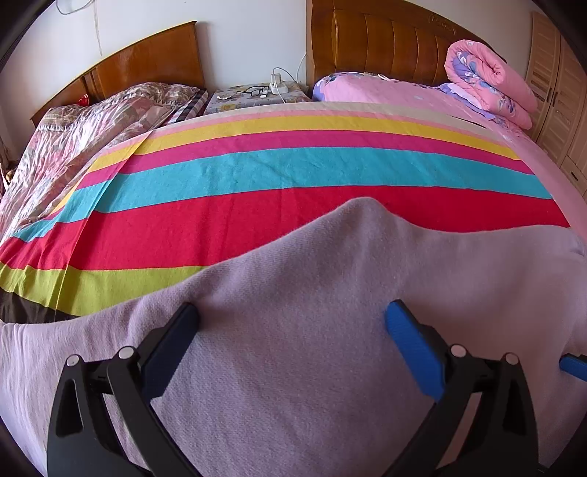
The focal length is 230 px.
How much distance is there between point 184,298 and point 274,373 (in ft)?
0.203

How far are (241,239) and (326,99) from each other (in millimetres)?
978

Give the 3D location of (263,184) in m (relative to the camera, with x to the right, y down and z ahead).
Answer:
(-0.023, -0.047, 0.184)

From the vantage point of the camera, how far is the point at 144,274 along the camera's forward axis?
136 millimetres

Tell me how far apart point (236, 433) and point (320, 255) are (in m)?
0.106

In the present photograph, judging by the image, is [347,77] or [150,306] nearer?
[150,306]

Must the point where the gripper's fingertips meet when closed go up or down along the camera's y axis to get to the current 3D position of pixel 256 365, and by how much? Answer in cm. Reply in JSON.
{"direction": "down", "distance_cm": 2.7}

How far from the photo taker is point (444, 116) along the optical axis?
32.0cm

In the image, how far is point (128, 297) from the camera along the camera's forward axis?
0.410 ft

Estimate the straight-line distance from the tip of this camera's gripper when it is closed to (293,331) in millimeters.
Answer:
25

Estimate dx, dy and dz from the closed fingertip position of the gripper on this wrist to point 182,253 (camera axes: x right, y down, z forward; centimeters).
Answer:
(-7.6, -2.7, 1.5)

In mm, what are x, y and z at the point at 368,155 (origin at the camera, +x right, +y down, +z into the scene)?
(80, -89, 213)

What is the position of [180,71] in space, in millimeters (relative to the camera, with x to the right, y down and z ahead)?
(-635, -970, 904)

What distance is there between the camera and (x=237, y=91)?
3.347 ft

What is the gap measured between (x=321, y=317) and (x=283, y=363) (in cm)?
3.1

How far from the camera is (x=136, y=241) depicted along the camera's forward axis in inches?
6.00

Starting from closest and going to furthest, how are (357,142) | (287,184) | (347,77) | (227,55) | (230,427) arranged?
(230,427) < (287,184) < (357,142) < (347,77) < (227,55)

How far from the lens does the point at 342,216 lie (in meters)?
0.134

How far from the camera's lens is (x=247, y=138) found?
229 millimetres

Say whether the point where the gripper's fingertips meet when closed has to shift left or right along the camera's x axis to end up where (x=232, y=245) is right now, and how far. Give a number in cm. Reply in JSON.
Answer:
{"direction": "left", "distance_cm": 4.0}

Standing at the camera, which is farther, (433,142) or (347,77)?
(347,77)

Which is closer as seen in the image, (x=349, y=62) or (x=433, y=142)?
(x=433, y=142)

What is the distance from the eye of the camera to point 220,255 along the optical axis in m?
0.145

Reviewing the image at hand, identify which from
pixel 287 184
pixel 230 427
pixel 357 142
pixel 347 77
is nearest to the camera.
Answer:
pixel 230 427

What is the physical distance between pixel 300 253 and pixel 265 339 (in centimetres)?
4.9

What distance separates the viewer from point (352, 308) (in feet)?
0.373

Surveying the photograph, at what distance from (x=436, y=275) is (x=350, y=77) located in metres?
1.059
